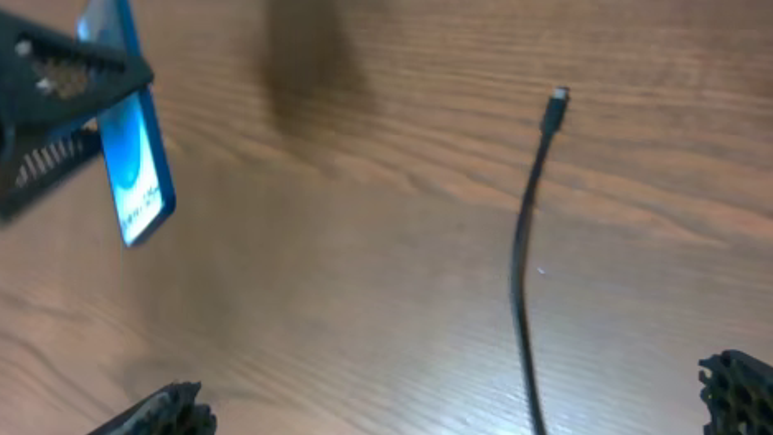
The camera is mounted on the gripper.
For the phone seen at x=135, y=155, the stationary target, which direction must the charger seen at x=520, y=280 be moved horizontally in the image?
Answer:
left
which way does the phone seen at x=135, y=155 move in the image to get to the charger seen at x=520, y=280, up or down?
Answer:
down
